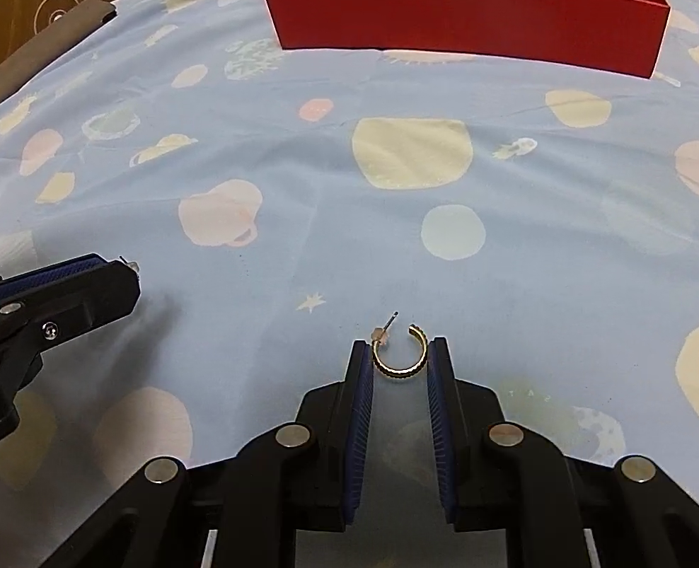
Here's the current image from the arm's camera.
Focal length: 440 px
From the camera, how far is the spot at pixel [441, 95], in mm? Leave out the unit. 201
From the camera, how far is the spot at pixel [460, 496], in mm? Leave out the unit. 68
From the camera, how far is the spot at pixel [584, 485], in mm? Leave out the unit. 66
